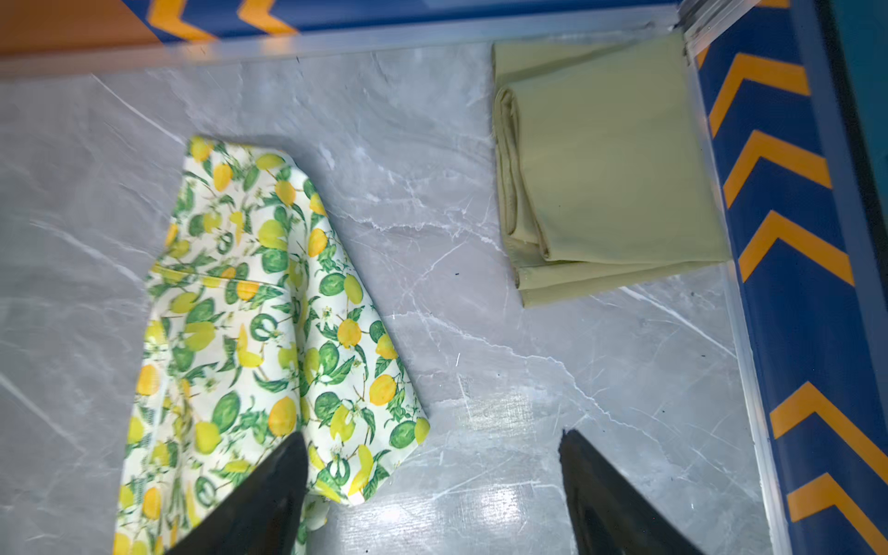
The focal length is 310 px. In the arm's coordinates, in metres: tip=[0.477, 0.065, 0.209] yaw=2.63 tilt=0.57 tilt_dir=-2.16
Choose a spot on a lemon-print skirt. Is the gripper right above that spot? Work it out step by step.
Lemon-print skirt: at (269, 357)
Spot straight below the gripper: (424, 353)
Offset right in the image ≈ -0.112 m
Offset up in the image ≈ 0.006 m
Image right, in the arm's axes = (cos(yaw), sin(yaw)) = (cos(2.63), sin(2.63)) = (-0.872, 0.490)
Image up, in the arm's axes = (-sin(yaw), cos(yaw)) = (-0.490, -0.872)
Move = offset right * image right + offset up * image up = -0.112 * (-0.872, 0.490) + 0.006 * (-0.490, -0.872) = (0.095, -0.060) m
New position = tip + move = (0.477, 0.065) + (0.095, -0.060) = (0.572, 0.005) m
Distance to move = sqrt(0.095^2 + (-0.060)^2) = 0.112 m
Lined up (within 0.02 m)? 0.112 >= 0.02, so no
